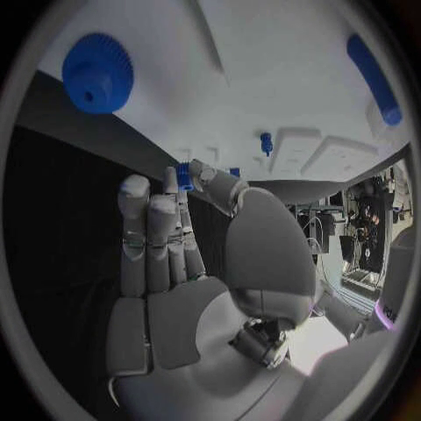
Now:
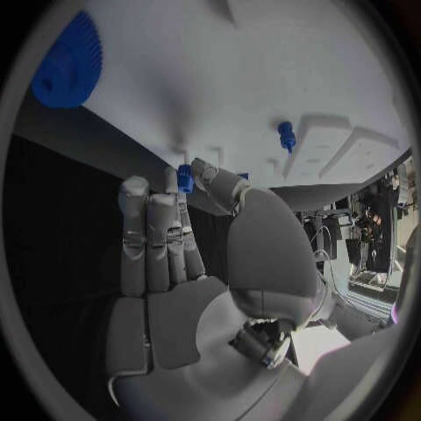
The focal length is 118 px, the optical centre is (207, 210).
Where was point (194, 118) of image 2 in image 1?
[196, 129]
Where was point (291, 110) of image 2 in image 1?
[269, 124]
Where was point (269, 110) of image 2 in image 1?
[252, 124]
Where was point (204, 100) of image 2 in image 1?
[205, 118]
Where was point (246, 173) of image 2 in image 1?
[237, 168]
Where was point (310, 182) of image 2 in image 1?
[295, 178]
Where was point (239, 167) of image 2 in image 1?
[231, 164]
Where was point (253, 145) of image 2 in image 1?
[241, 147]
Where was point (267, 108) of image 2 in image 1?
[251, 123]
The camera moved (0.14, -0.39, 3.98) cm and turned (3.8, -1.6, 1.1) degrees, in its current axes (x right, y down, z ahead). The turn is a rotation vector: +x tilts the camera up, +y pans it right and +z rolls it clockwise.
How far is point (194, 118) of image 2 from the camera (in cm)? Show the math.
In image 1: (196, 129)
Lens distortion: too large to triangulate
Depth ~ 8.8 cm
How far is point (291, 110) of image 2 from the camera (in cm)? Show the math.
In image 1: (269, 124)
Lens distortion: too large to triangulate
Depth ~ 6.6 cm
